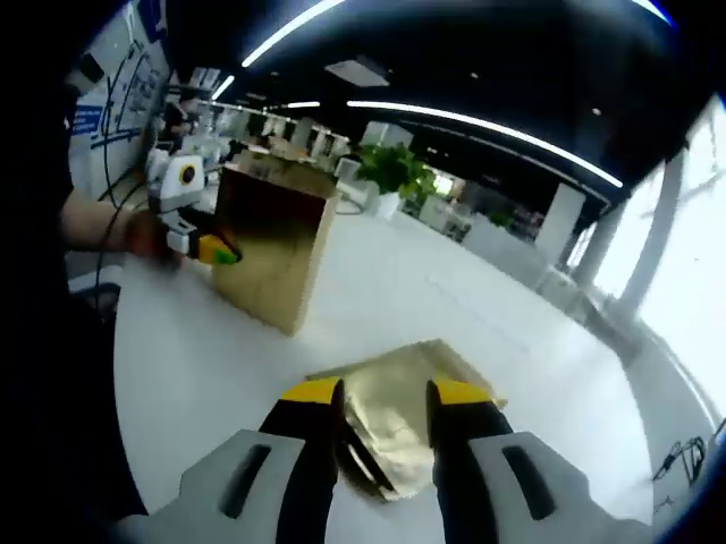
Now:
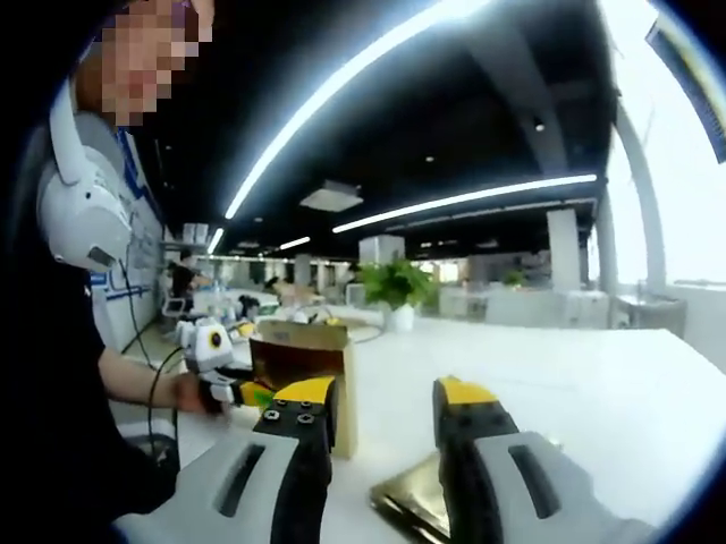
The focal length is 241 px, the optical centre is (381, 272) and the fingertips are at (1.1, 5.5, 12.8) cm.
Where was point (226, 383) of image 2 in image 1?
[185, 231]
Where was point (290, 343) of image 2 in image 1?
[268, 179]
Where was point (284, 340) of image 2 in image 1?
[262, 175]
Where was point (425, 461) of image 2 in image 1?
[373, 363]
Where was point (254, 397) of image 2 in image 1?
[211, 254]
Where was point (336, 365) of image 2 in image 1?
[311, 221]
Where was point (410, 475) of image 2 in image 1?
[352, 373]
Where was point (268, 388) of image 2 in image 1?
[228, 245]
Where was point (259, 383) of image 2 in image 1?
[219, 237]
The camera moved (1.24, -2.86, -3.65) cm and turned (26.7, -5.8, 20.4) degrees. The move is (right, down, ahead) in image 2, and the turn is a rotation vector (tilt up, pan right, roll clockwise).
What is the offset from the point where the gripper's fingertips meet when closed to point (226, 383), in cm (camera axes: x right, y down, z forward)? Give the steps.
Same point in image 1: (185, 231)
Lens distortion: too large to triangulate
Estimated depth ≈ 22.7 cm
Right of the camera ≈ -19.1 cm
Down from the camera ≈ 13.7 cm
Offset = (right, down, depth) − fingertips = (-19.1, 13.7, 22.7) − (1.1, 5.5, 12.8) = (-20.2, 8.2, 9.9) cm
Would the fingertips close on that exact spot? no
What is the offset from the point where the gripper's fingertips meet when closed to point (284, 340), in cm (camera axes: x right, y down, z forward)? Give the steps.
Same point in image 1: (262, 175)
Lens distortion: too large to triangulate
Estimated depth ≈ 25.6 cm
Right of the camera ≈ -11.3 cm
Down from the camera ≈ 7.9 cm
Offset = (right, down, depth) − fingertips = (-11.3, 7.9, 25.6) − (1.1, 5.5, 12.8) = (-12.4, 2.4, 12.8) cm
Would the fingertips close on that exact spot? no
